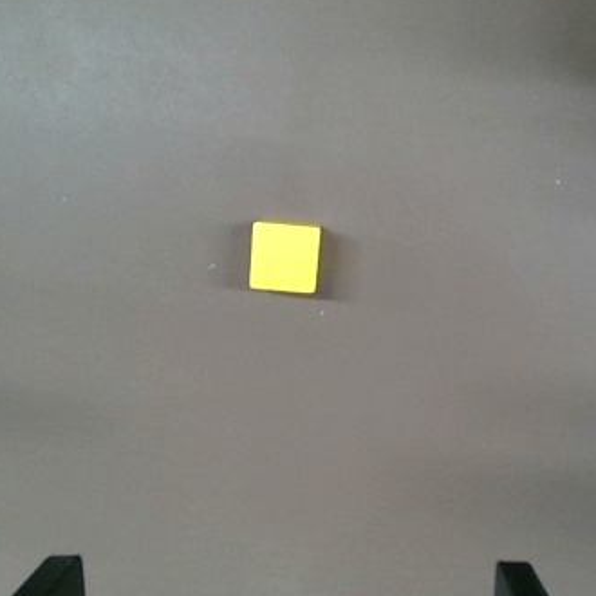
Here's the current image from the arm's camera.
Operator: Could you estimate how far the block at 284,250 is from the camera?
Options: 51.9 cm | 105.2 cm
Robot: 51.9 cm
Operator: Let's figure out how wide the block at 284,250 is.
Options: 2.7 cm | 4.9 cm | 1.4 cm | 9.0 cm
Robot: 4.9 cm
